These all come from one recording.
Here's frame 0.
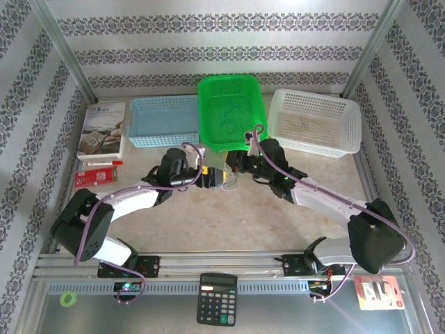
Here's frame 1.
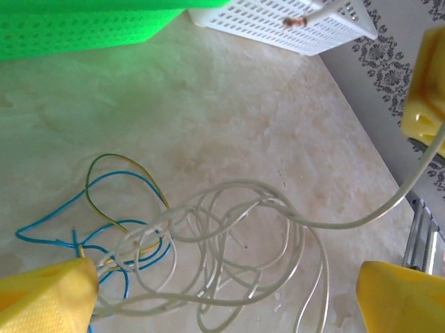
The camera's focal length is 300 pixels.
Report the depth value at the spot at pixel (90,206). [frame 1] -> Roughly 19.3 cm.
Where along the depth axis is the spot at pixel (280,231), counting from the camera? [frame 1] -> Roughly 30.1 cm.
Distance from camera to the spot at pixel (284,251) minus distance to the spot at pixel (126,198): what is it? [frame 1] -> Roughly 8.3 cm.
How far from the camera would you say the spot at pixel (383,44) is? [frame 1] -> Roughly 57.0 cm.
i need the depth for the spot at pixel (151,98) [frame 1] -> Roughly 26.2 cm.
